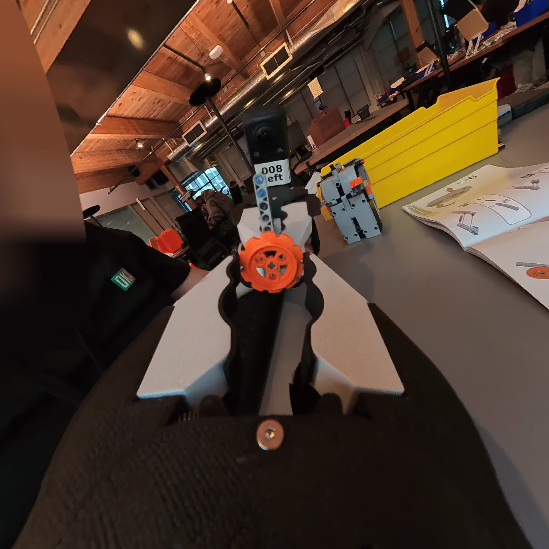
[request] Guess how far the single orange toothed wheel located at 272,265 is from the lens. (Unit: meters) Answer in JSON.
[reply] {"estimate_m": 0.139}
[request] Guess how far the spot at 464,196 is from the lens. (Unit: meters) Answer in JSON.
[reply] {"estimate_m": 0.306}
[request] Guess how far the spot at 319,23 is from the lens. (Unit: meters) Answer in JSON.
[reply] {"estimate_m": 4.846}
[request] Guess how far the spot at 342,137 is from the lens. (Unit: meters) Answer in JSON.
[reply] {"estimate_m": 1.638}
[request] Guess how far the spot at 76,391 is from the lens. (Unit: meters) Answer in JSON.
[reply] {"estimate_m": 0.221}
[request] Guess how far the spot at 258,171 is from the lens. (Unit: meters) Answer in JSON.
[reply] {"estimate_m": 0.269}
